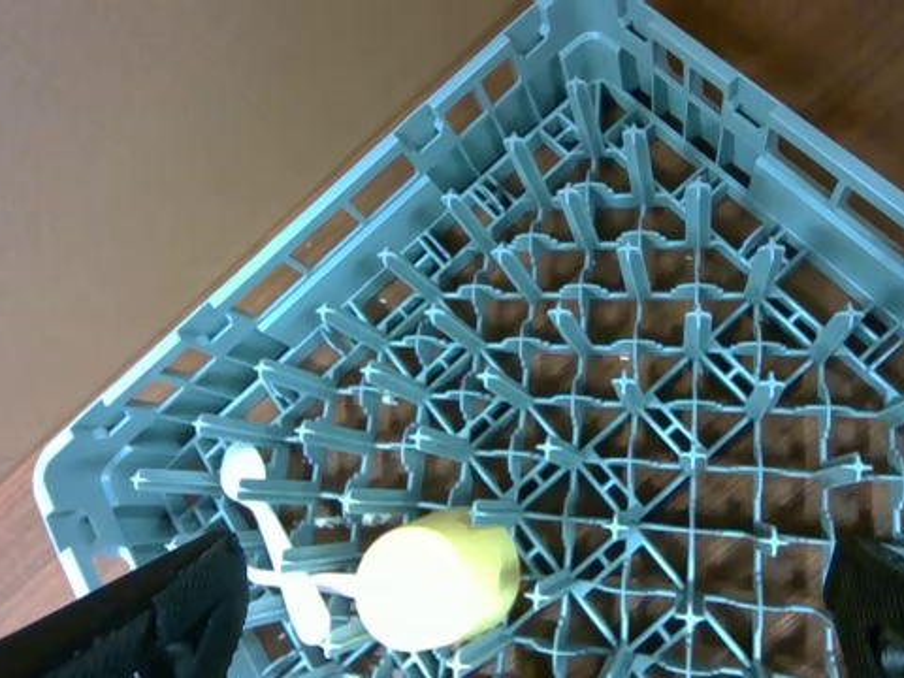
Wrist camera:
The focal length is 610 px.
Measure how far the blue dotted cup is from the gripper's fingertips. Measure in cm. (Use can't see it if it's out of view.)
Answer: can't see it
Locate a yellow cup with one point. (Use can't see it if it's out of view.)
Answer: (434, 582)
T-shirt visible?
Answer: no
